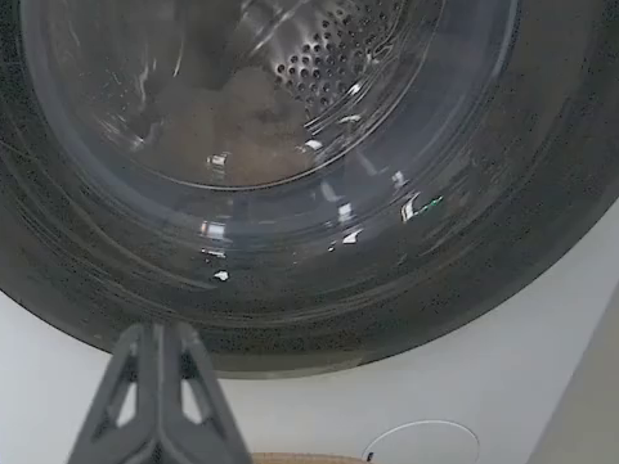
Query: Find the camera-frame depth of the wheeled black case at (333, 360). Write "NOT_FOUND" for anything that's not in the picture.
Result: NOT_FOUND
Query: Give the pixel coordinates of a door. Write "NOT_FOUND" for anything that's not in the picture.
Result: (269, 49)
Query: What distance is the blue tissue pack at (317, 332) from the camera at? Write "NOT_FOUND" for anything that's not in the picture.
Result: NOT_FOUND
